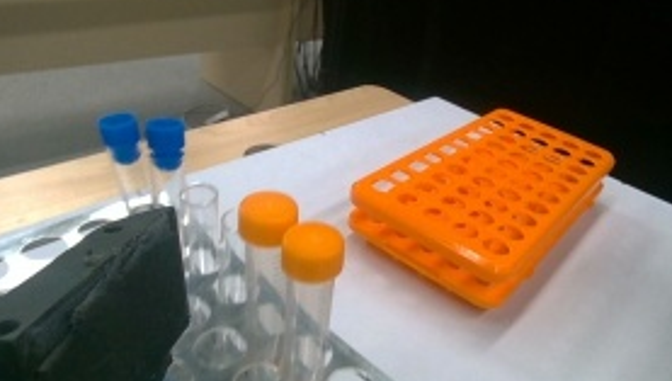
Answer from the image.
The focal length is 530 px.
Please determine whether point (x=202, y=338) is closer to the camera than point (x=18, y=95). (yes/no) -> yes
Point (x=258, y=226) and point (x=648, y=86): how much farther off is the second one in feet? Leave out the unit. -> 2.7
From where this photo was taken, how far away is point (x=294, y=76) in feet? Leave out the unit. -> 6.5
Estimate how far from the lens point (x=25, y=112) is. Report lengths in feet. Leave out the unit. -> 6.4
Point (x=13, y=91) is how far from the camera in feet? Leave out the unit. -> 6.8
how far is point (x=202, y=338) from point (x=25, y=112) in real life
Report lengths in feet. Leave out the unit. -> 6.7
So how far is point (x=18, y=95) from point (x=294, y=76) in feet? Leave out the unit. -> 3.3
